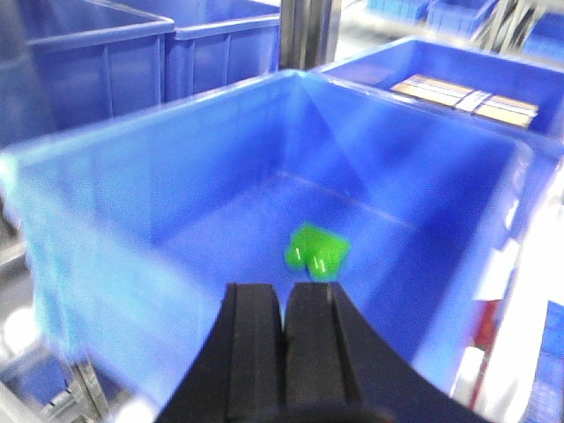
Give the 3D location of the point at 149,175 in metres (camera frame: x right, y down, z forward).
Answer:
(-0.131, -0.021, 0.435)

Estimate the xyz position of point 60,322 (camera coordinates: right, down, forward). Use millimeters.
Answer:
(-186, 106, 372)

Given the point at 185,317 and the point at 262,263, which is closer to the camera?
the point at 185,317

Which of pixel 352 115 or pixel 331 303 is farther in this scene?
pixel 352 115

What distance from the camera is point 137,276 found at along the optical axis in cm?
26.0

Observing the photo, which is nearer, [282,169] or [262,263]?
[262,263]

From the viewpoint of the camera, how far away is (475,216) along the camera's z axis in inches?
21.77

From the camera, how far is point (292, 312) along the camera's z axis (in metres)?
0.103

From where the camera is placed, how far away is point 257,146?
23.63 inches

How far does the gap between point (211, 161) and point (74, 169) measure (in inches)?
7.29

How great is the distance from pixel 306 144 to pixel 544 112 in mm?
554

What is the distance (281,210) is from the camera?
0.599 metres

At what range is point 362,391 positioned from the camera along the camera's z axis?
0.238ft

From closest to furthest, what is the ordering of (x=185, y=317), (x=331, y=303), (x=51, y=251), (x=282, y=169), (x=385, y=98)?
(x=331, y=303) < (x=185, y=317) < (x=51, y=251) < (x=385, y=98) < (x=282, y=169)

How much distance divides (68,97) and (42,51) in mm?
73

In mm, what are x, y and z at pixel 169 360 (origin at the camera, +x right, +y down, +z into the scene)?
(-75, 110, 295)

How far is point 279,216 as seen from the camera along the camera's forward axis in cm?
58.5

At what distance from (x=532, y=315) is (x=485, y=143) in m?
0.195

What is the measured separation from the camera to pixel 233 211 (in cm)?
57.7

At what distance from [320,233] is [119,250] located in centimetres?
31.0

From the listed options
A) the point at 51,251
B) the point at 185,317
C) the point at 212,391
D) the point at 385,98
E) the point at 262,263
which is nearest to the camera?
the point at 212,391

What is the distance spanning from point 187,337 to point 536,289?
41.1 cm

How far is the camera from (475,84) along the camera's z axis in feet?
3.095
